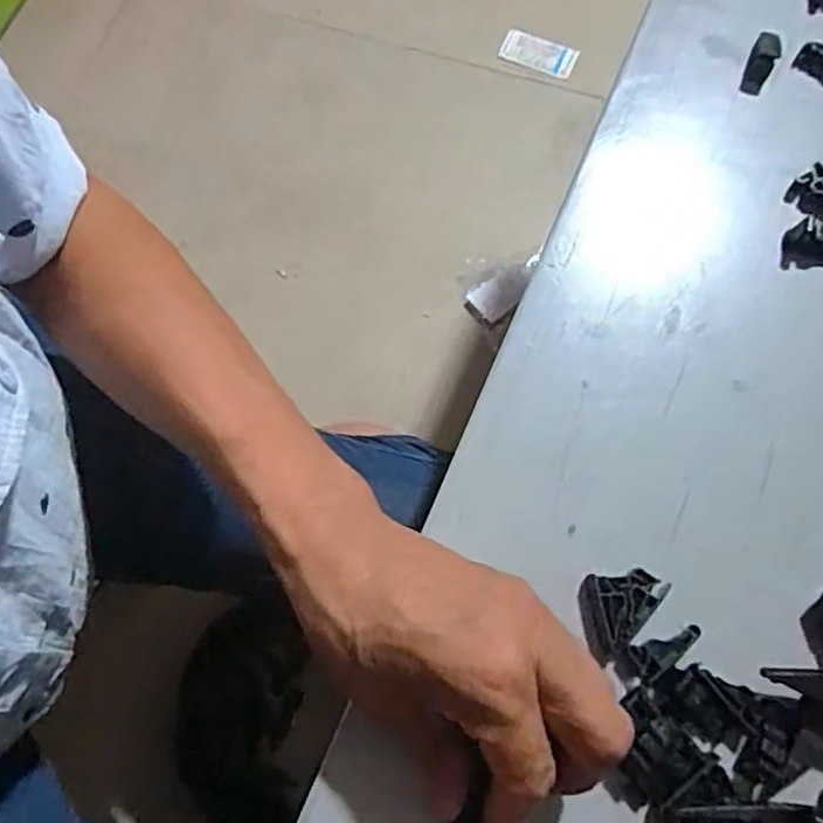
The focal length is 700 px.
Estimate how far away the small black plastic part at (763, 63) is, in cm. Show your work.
Edges: (775, 33), (745, 94)
Real size ≈ 3.5 cm
Apparent size = √((775 − 745)² + (94 − 33)²) = 68 px
Depth = focal length × real size / apparent size = 700 × 3.5 / 68 = 36.0 cm
